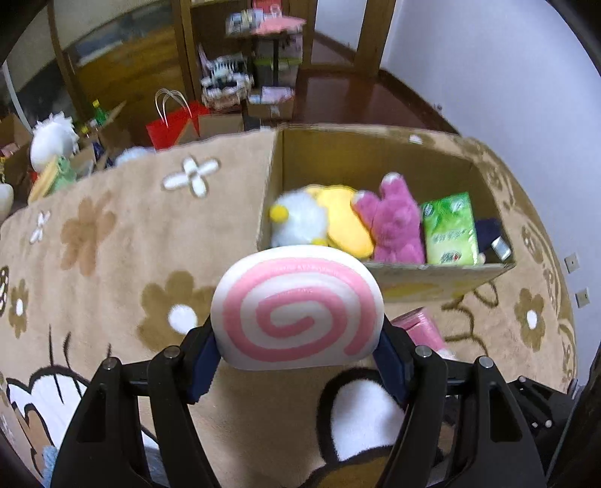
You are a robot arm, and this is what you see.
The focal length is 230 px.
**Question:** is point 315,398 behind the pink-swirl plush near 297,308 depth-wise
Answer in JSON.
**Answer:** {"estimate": true}

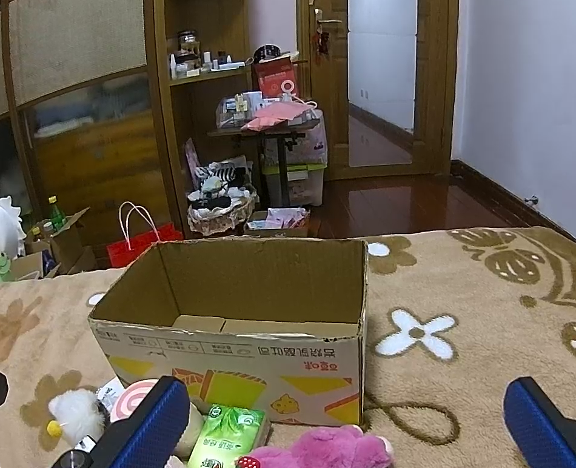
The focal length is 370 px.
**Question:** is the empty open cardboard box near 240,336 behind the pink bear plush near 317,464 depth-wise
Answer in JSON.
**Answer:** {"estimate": true}

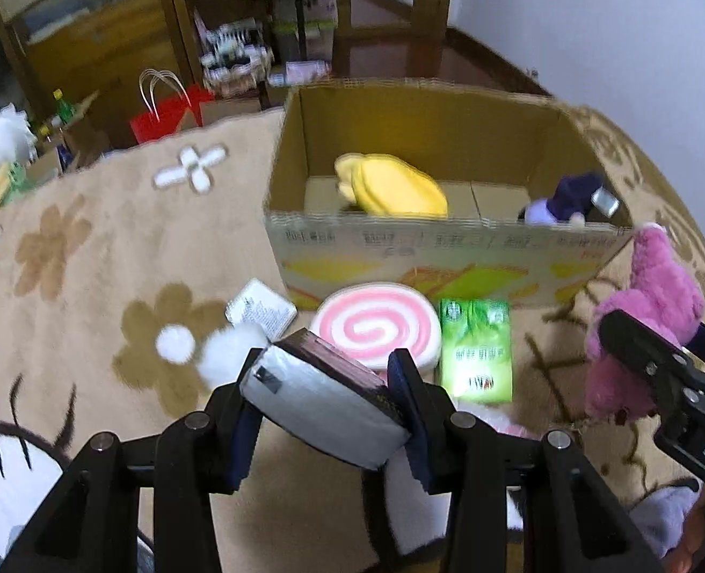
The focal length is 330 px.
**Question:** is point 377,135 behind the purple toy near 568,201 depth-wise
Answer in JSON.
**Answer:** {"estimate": true}

